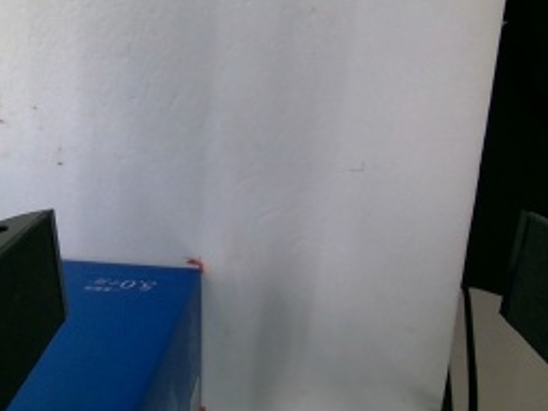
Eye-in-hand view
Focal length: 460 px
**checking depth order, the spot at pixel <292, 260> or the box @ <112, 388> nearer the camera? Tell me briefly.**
The box @ <112, 388> sits closer.

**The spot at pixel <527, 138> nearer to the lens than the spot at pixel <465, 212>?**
nope

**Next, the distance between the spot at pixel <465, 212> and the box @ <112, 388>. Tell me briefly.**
Just about 19.3 cm.

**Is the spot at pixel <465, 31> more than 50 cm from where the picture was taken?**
nope

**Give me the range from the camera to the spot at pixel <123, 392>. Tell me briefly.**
The spot at pixel <123, 392> sits about 14.8 cm away.

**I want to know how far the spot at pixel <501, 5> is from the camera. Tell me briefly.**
Maybe 22.9 cm.

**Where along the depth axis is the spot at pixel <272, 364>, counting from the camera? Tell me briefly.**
That's 27.0 cm.

